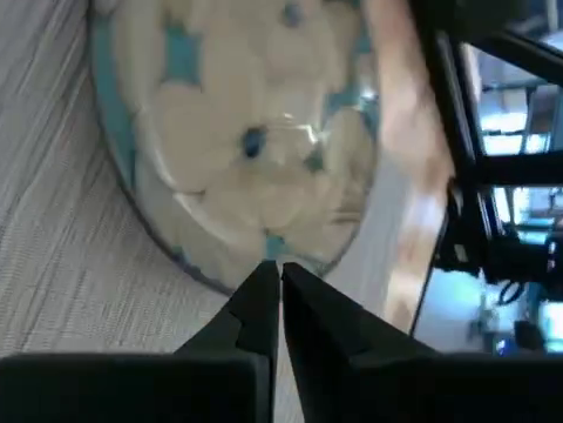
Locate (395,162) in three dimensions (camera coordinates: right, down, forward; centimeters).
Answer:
(10.5, -4.5, 36.0)

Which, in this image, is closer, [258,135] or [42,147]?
[42,147]

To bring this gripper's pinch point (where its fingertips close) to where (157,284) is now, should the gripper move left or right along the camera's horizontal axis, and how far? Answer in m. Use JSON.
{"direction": "left", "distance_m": 0.056}

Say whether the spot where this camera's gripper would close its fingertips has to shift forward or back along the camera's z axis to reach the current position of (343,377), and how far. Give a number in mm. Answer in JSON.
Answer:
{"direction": "back", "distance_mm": 48}

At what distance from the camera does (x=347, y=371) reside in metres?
0.060

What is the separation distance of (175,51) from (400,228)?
0.932 feet

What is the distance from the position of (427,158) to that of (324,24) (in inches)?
9.29

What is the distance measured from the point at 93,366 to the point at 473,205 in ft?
1.963

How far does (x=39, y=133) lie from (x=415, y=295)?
39.6 centimetres

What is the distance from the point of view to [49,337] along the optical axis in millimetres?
128

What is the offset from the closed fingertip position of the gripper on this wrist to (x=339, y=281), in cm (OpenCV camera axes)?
(4.2, 3.3, 18.0)

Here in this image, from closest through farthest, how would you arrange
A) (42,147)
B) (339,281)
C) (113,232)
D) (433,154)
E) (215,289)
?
(42,147) → (113,232) → (215,289) → (339,281) → (433,154)

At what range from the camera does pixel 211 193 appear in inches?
7.15

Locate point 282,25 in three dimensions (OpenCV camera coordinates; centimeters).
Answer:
(0.0, -10.5, 21.6)

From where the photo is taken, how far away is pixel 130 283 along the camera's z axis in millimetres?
152

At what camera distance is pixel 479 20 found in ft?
1.258

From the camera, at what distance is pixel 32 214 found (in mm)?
122

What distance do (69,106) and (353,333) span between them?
12.4 cm

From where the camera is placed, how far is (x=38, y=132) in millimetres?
122

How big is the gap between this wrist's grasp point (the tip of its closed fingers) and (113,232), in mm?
78

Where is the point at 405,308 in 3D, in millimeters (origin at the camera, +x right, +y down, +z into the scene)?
(126, 100, 401)

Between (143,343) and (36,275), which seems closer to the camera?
(36,275)

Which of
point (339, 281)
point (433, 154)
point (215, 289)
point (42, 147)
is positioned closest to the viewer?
point (42, 147)

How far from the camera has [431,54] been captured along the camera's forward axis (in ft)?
1.356

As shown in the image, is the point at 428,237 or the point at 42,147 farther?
the point at 428,237

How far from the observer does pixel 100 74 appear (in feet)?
0.447
